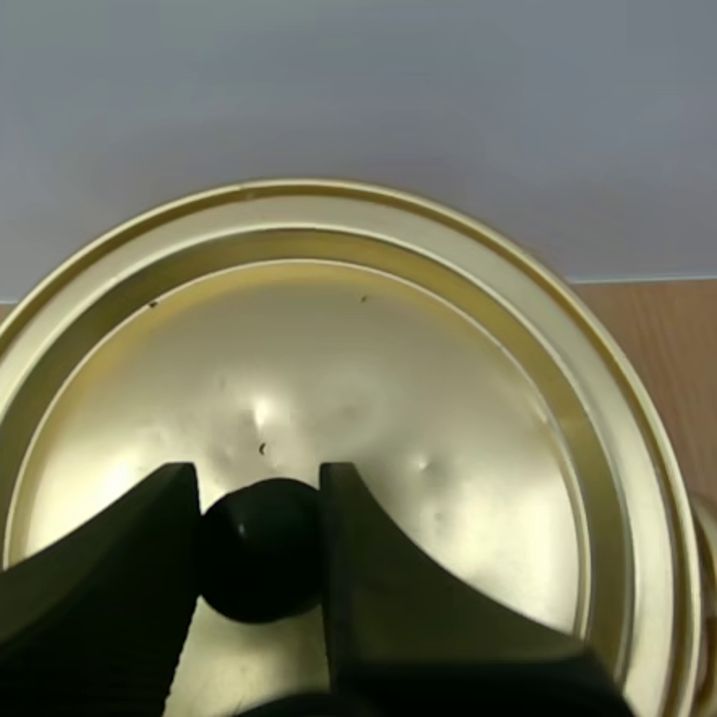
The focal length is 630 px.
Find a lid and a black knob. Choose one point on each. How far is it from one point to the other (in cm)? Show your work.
Lid: at (253, 332), depth ≈ 15.2 cm
Black knob: at (259, 533), depth ≈ 11.4 cm
Difference across the image ≈ 3.7 cm
Depth difference = 15.2 - 11.4 = 3.8 cm
Distance = √(difference across the image² + depth difference²) = √(3.7² + 3.8²) = 5.3 cm
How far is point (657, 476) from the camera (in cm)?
12.3
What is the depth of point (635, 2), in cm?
13.4
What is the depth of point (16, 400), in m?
0.144
